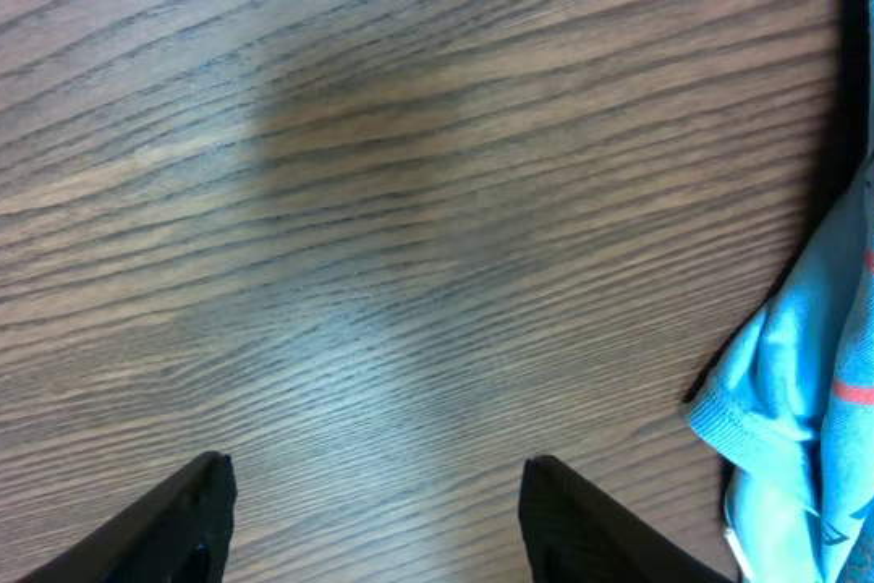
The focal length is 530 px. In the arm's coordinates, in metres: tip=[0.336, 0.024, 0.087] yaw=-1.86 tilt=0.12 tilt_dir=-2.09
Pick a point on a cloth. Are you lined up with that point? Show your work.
Cloth: at (795, 404)
Where the gripper would land: (345, 271)
Error right in the image ~ 0.165 m
Error up in the image ~ -0.051 m
Image right, in the arm's axes = (cos(yaw), sin(yaw)) = (cos(-1.86), sin(-1.86)) = (-0.285, -0.958)
Image up, in the arm's axes = (-sin(yaw), cos(yaw)) = (0.958, -0.285)
Move = error right * image right + error up * image up = 0.165 * (-0.285, -0.958) + (-0.051) * (0.958, -0.285) = (-0.096, -0.144) m
Target = tip + move = (0.336, 0.024) + (-0.096, -0.144) = (0.240, -0.120) m
Distance to move = sqrt((-0.096)**2 + (-0.144)**2) = 0.173 m
Lined up (within 0.02 m)? 0.173 >= 0.02, so no
